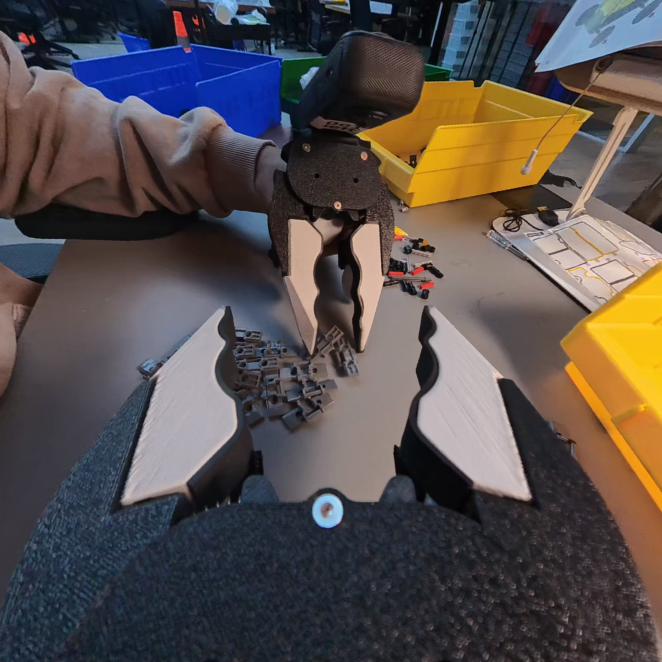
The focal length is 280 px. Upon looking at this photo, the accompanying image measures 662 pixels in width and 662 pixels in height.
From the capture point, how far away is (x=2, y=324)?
218mm

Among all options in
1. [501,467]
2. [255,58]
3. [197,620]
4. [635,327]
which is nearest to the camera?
[197,620]

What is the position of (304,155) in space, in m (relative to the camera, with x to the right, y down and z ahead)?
(-0.019, -0.124, 0.196)

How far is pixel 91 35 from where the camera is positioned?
3.83 metres

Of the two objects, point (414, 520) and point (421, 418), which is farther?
point (421, 418)

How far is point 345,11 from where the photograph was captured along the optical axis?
333.5 centimetres

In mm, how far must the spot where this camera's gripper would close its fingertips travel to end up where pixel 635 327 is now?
225

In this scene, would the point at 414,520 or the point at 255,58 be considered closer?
the point at 414,520

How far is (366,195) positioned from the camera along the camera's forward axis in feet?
0.69

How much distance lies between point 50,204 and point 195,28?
266.8 cm

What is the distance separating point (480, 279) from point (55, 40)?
6.24 metres

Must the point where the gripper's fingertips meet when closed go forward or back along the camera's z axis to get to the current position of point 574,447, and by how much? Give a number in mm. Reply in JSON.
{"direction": "forward", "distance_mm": 42}

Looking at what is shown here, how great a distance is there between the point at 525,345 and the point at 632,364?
0.07 m

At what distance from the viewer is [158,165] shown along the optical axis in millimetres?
268

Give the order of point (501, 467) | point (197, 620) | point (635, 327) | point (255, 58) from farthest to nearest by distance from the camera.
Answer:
point (255, 58), point (635, 327), point (501, 467), point (197, 620)

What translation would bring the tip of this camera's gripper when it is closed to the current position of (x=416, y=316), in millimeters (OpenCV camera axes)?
(82, 0, 114)

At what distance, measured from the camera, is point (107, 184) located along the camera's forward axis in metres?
0.28

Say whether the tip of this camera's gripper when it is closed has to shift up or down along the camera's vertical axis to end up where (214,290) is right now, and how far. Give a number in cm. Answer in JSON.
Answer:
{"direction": "up", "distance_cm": 2.6}

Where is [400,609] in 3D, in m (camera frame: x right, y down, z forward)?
(0.010, 0.041, 0.041)

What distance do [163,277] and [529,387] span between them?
0.35 metres

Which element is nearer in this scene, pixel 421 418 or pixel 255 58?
pixel 421 418

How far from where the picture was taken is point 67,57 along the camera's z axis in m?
3.47

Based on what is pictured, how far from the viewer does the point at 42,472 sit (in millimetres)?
166

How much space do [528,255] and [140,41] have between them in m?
3.97

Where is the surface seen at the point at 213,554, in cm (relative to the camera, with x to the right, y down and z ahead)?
(-1.9, 3.7, 4.6)

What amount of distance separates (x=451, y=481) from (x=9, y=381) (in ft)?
0.96

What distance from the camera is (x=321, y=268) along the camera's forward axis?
0.993ft
